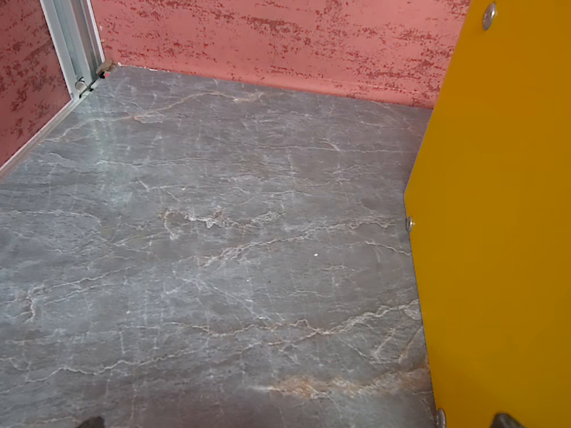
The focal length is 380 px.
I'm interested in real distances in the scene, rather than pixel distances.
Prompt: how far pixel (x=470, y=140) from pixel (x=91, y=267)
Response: Around 8.9 in

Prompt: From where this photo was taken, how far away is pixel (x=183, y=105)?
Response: Around 14.9 in

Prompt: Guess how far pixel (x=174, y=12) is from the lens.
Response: Around 16.4 in

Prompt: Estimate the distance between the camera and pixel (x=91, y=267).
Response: Around 9.4 in

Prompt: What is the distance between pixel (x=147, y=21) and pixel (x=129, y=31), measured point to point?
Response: Around 1.0 in

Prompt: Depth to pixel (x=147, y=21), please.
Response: Around 16.8 in

